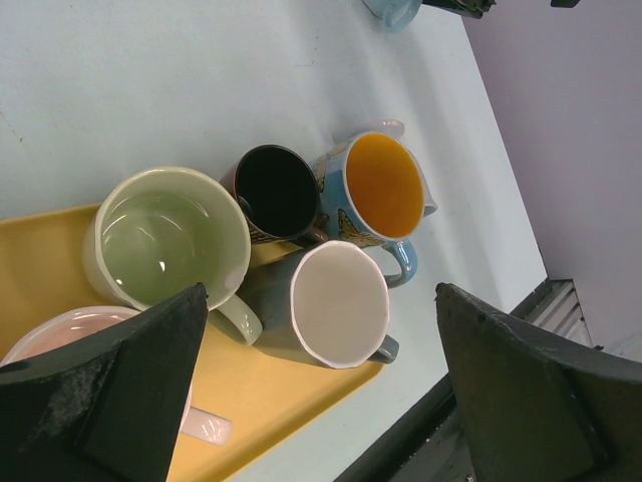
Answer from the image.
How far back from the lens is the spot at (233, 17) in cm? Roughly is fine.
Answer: 38 cm.
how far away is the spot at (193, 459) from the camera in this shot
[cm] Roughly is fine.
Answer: 29 cm.
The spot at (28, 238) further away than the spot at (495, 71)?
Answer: No.
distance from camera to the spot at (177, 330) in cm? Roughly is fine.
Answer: 12 cm.
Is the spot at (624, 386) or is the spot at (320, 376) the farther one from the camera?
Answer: The spot at (320, 376).
